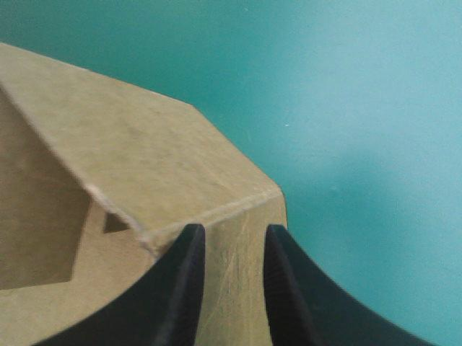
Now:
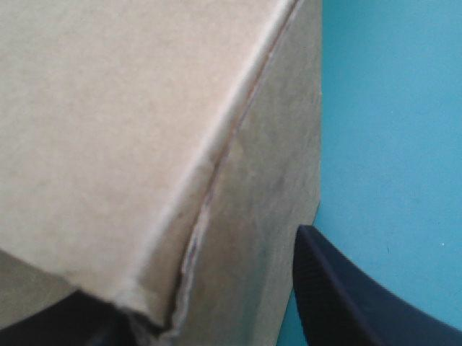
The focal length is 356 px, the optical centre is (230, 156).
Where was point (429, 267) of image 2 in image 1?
[279, 145]
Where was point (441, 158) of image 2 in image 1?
[292, 48]
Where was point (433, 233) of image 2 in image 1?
[283, 117]
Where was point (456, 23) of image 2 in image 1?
out of view
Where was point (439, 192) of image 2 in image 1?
[289, 80]
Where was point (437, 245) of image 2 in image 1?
[286, 126]
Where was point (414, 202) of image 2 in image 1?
[270, 93]
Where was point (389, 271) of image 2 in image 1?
[251, 153]
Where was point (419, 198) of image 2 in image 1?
[273, 89]
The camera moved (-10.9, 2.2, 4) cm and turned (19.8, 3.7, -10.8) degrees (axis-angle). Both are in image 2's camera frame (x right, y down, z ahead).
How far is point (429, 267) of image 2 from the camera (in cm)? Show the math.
Match in image 1: (279, 145)
Lens distortion: small
Without the rotation = (279, 145) rotated by (-19.8, -3.7, 10.8) degrees = (247, 279)
Disparity in x = 247 - 429 = -182 px
Pixels from centre = 247 - 230 = 17 px
Depth = (focal length * move right - pixels from centre * move ahead) / disparity = (356 * (-10.9) - 17 * 4) / (-182) = (-3880.4 - 68) / (-182) = -3948.4 / (-182) = 21.7 cm
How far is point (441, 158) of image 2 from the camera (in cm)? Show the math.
Match in image 1: (292, 48)
Lens distortion: small
Without the rotation = (292, 48) rotated by (-19.8, -3.7, 10.8) degrees = (273, 185)
Disparity in x = 273 - 441 = -168 px
Pixels from centre = 273 - 230 = 43 px
Depth = (focal length * move right - pixels from centre * move ahead) / disparity = (356 * (-10.9) - 43 * 4) / (-168) = (-3880.4 - 172) / (-168) = -4052.4 / (-168) = 24.1 cm
